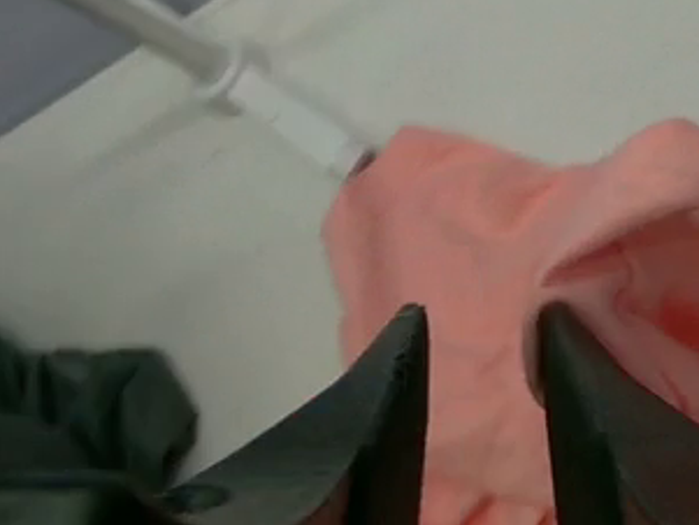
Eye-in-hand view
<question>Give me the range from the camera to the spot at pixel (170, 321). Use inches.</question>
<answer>26.8</answer>
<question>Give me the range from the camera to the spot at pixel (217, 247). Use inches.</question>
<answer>26.5</answer>
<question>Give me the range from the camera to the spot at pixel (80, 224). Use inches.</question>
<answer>31.6</answer>
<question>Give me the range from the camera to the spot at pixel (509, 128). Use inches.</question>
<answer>20.9</answer>
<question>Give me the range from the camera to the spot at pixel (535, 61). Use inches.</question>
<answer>21.0</answer>
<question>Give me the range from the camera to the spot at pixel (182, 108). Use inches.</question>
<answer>29.9</answer>
